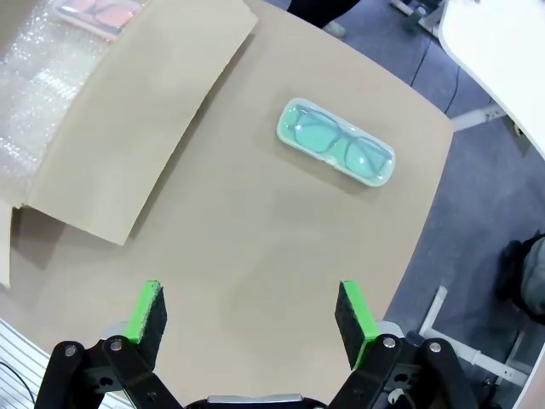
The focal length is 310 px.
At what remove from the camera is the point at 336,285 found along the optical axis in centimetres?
39.2

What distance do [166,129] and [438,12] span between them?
180.4 centimetres

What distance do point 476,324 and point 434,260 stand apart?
0.572m

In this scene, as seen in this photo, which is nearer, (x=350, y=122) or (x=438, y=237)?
(x=350, y=122)

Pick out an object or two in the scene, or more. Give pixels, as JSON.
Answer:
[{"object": "mint-green glasses case", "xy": [336, 141]}, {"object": "pink case", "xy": [98, 11]}]

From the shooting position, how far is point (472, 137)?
4.873 ft

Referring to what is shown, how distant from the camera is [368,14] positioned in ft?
4.592

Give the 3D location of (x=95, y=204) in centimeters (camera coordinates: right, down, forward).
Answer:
(-18.9, -0.6, 29.1)

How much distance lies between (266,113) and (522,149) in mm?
2127

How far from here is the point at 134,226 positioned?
34.8 centimetres

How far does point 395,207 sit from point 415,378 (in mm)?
353

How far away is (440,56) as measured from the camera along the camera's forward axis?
1.485 m

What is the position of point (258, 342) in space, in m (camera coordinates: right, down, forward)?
(-0.019, 0.171, 0.373)

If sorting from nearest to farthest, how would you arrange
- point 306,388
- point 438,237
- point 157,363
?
point 157,363
point 306,388
point 438,237

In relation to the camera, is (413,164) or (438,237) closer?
(413,164)

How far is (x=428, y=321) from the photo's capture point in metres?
1.365

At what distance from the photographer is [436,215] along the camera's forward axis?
1410 millimetres

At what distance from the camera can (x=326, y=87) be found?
0.397m
